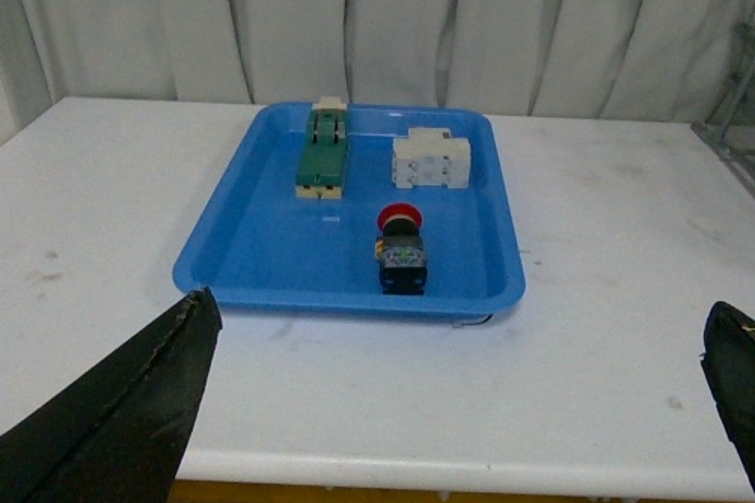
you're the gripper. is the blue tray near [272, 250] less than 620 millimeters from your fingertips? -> yes
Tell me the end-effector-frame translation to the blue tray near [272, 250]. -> 116 millimeters left, 249 millimeters down, 335 millimeters forward
